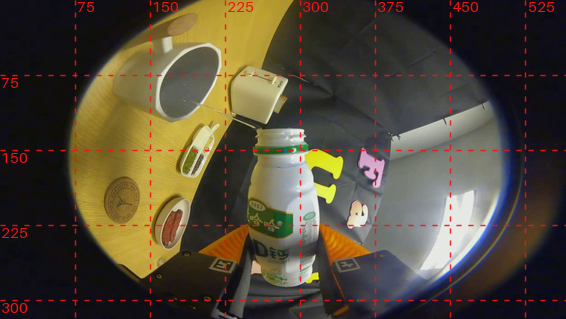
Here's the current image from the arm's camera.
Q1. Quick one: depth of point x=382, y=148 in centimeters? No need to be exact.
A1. Approximately 130 cm.

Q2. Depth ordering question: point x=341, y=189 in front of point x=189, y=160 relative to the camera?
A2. No.

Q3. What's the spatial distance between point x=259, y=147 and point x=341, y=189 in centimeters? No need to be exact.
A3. Approximately 105 cm.

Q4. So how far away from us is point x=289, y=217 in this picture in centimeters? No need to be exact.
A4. Approximately 9 cm.

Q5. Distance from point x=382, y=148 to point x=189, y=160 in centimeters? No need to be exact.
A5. Approximately 162 cm.

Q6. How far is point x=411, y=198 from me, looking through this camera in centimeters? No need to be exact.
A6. Approximately 137 cm.

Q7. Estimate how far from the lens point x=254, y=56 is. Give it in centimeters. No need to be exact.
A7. Approximately 44 cm.

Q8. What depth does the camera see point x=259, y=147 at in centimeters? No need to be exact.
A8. Approximately 9 cm.

